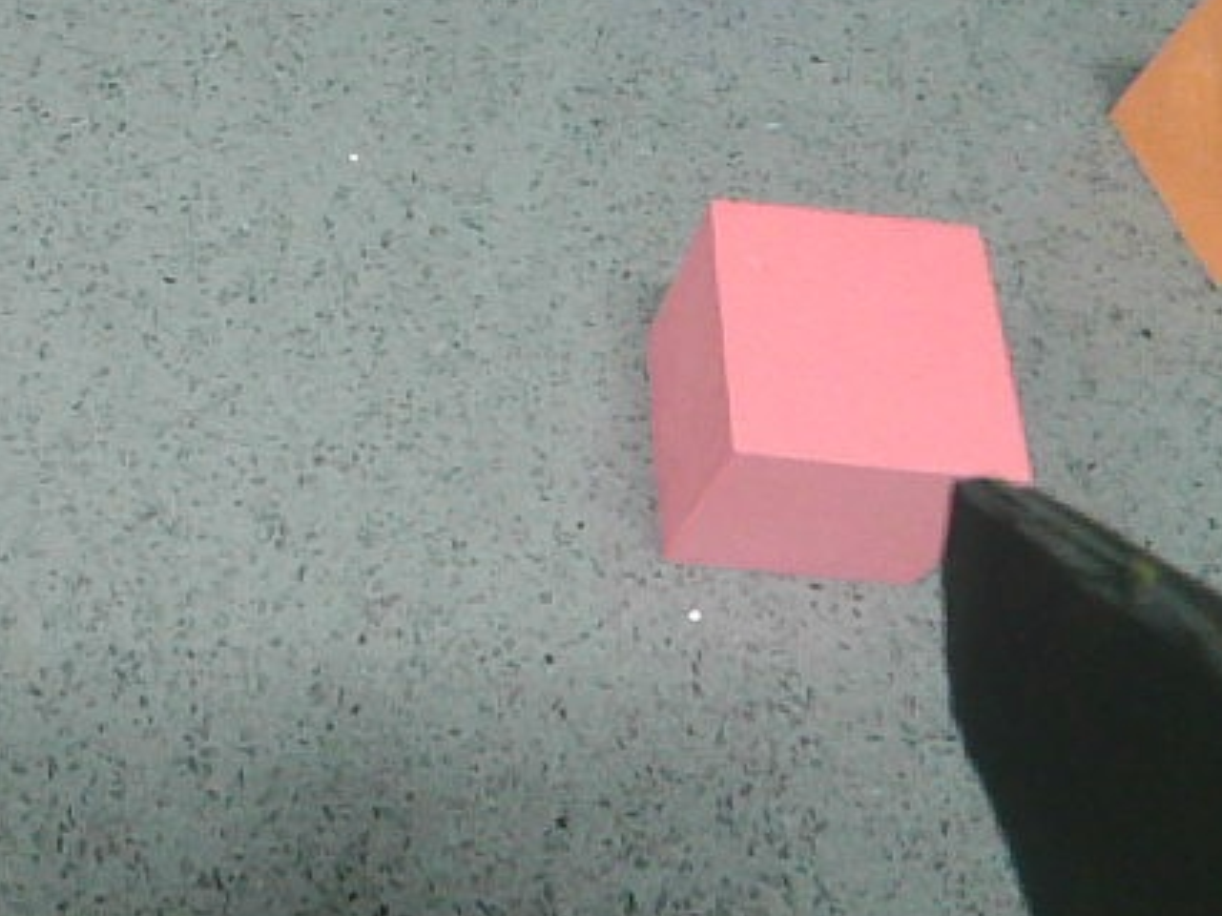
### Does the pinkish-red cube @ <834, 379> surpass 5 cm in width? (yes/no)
yes

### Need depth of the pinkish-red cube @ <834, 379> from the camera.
Somewhere near 28.3 cm.

